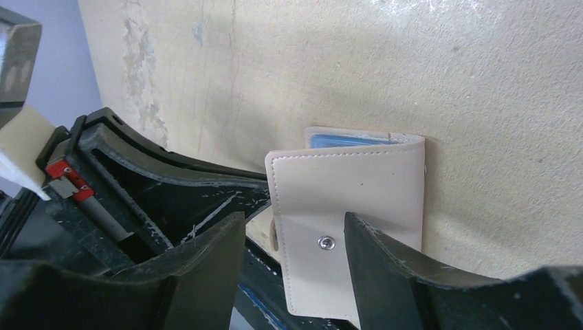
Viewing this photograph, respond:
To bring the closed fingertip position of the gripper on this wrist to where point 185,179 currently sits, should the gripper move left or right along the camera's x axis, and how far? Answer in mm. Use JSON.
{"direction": "left", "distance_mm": 60}

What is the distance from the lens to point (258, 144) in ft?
0.791

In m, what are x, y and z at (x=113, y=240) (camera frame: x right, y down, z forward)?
(-0.089, 0.035, 0.143)

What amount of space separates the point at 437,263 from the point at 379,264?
1.6 centimetres

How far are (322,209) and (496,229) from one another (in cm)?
8.1

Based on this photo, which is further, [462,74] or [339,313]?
[339,313]

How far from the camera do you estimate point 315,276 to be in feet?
0.549

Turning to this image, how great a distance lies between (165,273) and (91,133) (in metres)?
0.102

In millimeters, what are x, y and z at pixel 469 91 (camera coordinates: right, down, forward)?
(74, -33, 126)

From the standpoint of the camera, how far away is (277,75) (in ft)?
0.666

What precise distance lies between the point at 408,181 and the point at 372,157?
0.070ft

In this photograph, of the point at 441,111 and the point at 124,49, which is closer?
the point at 441,111

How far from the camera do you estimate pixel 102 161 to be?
0.446ft

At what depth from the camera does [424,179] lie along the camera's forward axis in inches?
6.01

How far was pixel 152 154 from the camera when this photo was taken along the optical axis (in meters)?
0.172

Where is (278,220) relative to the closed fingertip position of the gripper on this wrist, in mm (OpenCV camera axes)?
(-8, 1, 11)

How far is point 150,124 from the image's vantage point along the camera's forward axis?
0.393m

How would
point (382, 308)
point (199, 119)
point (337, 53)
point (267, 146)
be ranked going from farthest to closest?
1. point (199, 119)
2. point (267, 146)
3. point (337, 53)
4. point (382, 308)

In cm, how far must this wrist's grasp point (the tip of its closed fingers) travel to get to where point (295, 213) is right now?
0.8

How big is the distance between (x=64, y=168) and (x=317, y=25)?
143mm

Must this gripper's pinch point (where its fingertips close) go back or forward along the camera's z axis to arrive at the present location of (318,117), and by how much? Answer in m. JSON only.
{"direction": "forward", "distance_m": 0.041}

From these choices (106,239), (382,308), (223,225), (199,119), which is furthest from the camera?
(199,119)

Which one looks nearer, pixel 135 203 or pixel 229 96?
pixel 135 203

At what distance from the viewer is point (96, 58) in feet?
1.533

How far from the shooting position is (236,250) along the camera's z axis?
12.4 cm

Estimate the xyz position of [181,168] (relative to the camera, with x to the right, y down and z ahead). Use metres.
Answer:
(-0.071, -0.001, 0.182)

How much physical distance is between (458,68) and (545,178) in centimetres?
5.6
